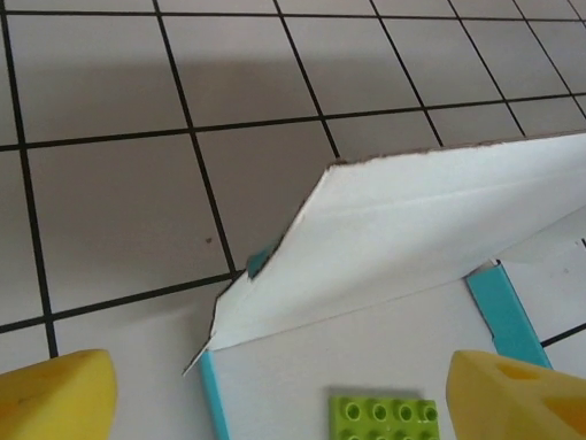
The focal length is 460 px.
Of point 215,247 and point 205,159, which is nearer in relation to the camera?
point 215,247

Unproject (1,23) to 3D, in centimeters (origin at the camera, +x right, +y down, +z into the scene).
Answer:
(-18.4, -12.4, 27.4)

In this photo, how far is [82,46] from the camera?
288mm

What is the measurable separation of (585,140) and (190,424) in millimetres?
207

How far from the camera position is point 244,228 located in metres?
0.28

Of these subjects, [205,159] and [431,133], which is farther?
[431,133]

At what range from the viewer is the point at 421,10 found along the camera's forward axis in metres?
0.44

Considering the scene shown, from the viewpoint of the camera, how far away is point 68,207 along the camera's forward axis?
0.25 m

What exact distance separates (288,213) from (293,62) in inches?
5.08

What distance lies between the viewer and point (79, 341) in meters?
0.22

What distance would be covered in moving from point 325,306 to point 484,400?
0.16 metres

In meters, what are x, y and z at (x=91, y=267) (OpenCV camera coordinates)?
(-0.108, 0.025, 0.239)

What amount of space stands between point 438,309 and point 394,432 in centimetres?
8.8

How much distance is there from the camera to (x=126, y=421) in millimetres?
218

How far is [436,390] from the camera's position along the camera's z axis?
0.28 m

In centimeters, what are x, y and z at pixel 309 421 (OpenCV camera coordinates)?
(0.9, 10.9, 24.9)

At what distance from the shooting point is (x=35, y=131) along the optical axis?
255mm

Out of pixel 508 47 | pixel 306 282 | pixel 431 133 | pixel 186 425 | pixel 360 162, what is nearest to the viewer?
pixel 360 162

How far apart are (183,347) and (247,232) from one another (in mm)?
78

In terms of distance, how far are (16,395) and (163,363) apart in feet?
0.56

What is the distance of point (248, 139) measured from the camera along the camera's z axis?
0.31m

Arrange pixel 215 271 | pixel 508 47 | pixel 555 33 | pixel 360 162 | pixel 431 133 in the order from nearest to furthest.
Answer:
pixel 360 162 → pixel 215 271 → pixel 431 133 → pixel 508 47 → pixel 555 33

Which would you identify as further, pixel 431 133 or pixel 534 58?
pixel 534 58
